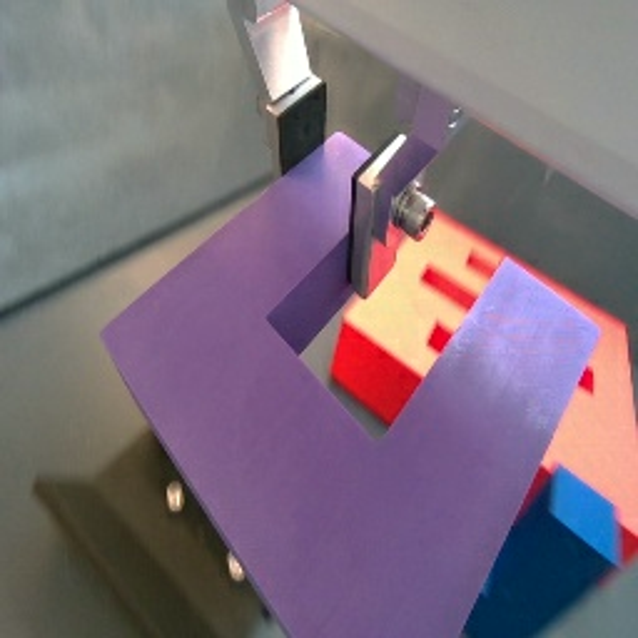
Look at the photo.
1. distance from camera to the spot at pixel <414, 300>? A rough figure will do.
It's roughly 35 cm from the lens.
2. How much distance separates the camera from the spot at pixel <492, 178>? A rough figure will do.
I'd say 51 cm.
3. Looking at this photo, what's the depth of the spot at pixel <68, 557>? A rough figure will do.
22 cm, roughly.
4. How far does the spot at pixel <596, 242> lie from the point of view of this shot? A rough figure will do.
The depth is 47 cm.
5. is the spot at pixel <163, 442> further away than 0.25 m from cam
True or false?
False.
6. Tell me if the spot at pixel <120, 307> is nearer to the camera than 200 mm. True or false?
False.
